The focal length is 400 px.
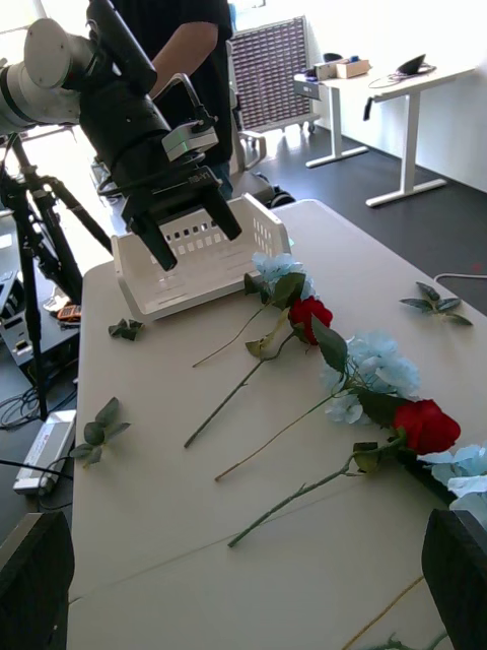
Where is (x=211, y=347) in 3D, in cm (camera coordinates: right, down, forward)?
(-5.1, 4.1, 76.6)

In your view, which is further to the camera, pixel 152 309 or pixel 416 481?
pixel 152 309

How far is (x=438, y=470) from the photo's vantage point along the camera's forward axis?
42.5 cm

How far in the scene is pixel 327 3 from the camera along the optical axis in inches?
135.85

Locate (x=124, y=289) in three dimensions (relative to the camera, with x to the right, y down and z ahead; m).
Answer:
(-0.230, -0.074, 0.805)

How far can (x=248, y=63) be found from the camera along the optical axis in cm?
402.1

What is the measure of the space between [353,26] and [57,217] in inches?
130.25

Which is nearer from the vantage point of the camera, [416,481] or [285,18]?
[416,481]

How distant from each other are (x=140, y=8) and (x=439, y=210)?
213.8 cm

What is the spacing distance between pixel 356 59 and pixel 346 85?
13.94 inches

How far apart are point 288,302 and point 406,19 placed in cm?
302.2

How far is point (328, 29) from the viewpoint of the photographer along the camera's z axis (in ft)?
11.71

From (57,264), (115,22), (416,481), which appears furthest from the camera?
(57,264)

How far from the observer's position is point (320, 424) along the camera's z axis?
1.920 feet

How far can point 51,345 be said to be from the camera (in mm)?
1952

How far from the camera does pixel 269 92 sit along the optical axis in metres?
4.20

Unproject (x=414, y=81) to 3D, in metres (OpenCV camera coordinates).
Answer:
(1.061, -1.475, 2.377)

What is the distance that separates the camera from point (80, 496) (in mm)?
568

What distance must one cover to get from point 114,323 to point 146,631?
61.1 cm

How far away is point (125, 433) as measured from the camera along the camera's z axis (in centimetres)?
64.5

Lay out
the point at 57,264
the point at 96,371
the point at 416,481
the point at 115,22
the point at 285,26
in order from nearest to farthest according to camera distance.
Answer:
1. the point at 115,22
2. the point at 416,481
3. the point at 96,371
4. the point at 57,264
5. the point at 285,26

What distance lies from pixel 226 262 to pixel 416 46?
2.73 m

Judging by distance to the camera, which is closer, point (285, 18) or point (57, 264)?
point (57, 264)
